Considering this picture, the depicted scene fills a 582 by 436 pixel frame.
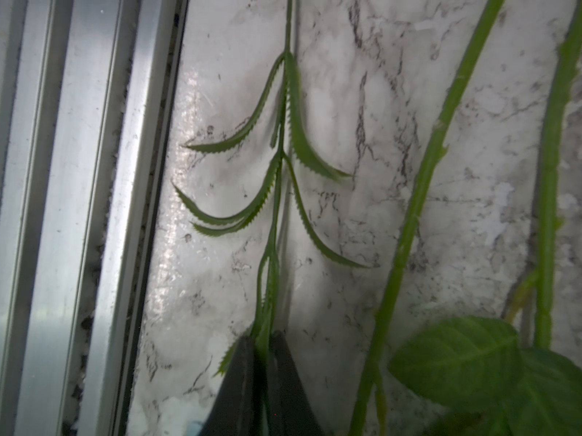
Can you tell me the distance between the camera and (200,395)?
110mm

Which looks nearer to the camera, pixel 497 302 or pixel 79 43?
pixel 79 43

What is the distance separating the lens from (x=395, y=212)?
116mm

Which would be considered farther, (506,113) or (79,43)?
(506,113)

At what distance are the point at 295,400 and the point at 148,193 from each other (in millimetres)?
94

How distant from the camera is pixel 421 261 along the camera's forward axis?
119 millimetres

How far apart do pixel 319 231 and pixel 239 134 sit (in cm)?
5.4

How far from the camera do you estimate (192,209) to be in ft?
0.345

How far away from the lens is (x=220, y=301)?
0.109m

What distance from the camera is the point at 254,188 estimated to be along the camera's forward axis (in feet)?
0.354

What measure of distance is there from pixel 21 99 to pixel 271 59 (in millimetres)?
112

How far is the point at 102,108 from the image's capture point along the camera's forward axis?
97 mm

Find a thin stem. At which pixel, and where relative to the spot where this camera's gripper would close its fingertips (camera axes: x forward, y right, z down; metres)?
(282, 152), offset (0.012, 0.008, -0.075)

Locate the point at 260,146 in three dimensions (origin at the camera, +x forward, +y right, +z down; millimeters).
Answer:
(107, -14, -30)

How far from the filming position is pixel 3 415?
99 mm

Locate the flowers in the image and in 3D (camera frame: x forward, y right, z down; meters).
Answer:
(407, 227), at (0.117, 0.051, 0.004)

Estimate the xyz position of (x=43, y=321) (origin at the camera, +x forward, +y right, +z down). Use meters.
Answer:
(0.099, -0.113, 0.044)

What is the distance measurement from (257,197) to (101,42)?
0.308ft
